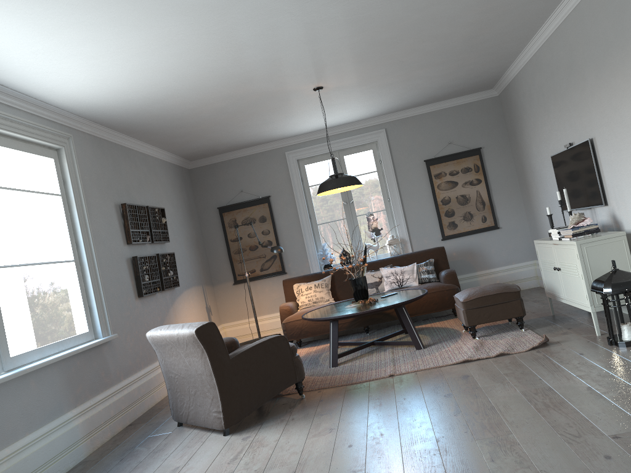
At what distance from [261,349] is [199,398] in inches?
21.8

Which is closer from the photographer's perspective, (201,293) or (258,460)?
(258,460)

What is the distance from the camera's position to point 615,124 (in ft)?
14.2

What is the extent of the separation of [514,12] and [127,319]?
441 centimetres

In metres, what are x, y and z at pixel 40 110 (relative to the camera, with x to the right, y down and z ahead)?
(-2.21, -0.98, 4.39)

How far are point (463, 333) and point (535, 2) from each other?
9.94ft

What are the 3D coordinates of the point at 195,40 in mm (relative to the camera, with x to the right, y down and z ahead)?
(-842, -1350, 3839)

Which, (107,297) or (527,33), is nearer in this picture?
(107,297)

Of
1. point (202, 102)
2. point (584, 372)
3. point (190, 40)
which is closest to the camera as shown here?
point (584, 372)

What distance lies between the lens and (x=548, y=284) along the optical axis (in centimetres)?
525

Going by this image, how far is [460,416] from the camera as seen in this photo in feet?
10.5

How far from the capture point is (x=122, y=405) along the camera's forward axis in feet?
15.2

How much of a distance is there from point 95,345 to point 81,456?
0.84 m

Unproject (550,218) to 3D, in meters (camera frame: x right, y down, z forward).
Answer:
(2.19, -0.13, 5.08)

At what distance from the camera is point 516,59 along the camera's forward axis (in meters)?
6.11

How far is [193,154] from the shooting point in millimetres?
7457

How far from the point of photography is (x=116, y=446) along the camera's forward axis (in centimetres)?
408

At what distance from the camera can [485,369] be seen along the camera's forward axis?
4.01m

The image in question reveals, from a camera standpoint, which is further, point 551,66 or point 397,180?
point 397,180

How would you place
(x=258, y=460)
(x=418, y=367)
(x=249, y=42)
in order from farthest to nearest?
(x=418, y=367) → (x=249, y=42) → (x=258, y=460)

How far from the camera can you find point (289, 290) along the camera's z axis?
7129 mm

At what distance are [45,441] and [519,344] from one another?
11.8 feet

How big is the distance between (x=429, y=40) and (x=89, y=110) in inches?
121
